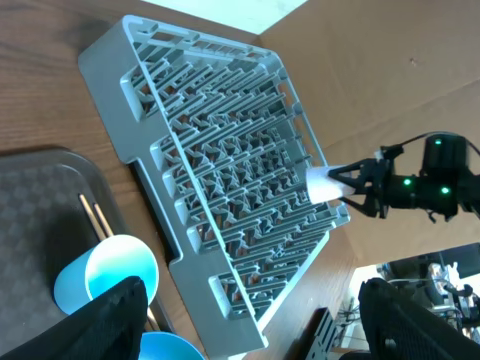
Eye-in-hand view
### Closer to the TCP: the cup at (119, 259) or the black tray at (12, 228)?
the cup

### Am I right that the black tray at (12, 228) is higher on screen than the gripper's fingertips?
yes

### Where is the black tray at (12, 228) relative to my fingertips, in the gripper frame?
23.9 cm to the left; 10.9 cm down; 19.1 cm forward

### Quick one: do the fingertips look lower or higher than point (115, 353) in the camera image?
higher

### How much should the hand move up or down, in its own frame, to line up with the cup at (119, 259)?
14.4 cm down

